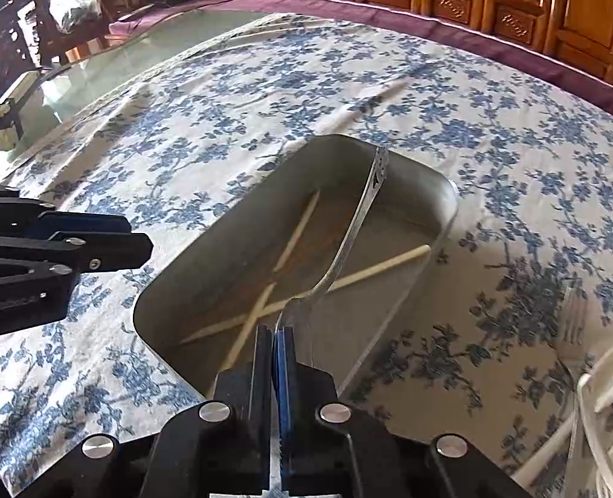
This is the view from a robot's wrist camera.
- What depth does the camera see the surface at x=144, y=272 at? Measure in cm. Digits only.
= 27.2
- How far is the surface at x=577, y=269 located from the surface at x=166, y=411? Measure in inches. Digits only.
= 13.1
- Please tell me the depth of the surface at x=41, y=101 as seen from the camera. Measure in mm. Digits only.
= 517
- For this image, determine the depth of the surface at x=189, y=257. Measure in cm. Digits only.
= 21.9
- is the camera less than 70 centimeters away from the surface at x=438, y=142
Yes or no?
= Yes
